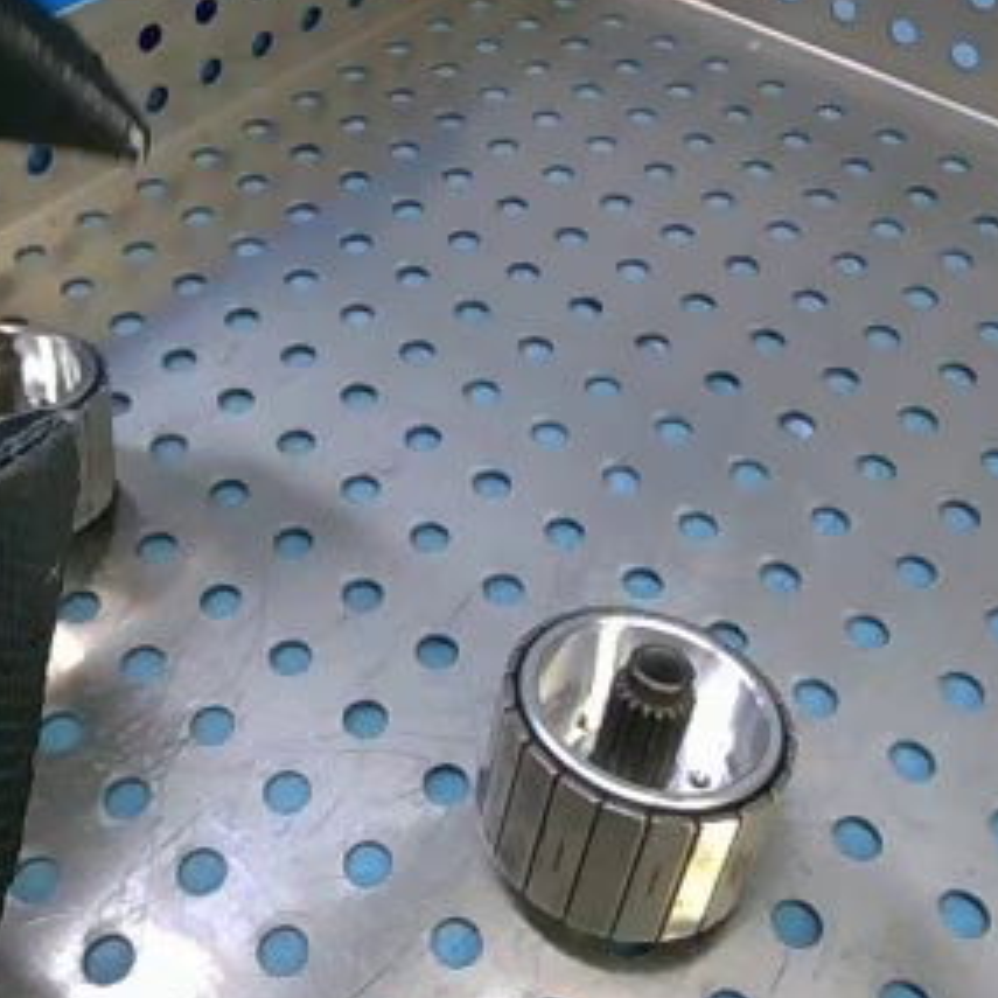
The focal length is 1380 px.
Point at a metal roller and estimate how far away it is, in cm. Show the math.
Location: (642, 747)
Opposite edges: (579, 930), (682, 621)
Span in pixels = √((682 - 579)² + (930 - 621)²) = 326 px
Real span ≈ 4.0 cm
Depth = focal length × real span / span in pixels = 1380 × 4.0 / 326 = 16.9 cm
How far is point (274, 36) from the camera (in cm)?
30.7
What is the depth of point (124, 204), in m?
0.280
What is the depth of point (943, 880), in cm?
17.4
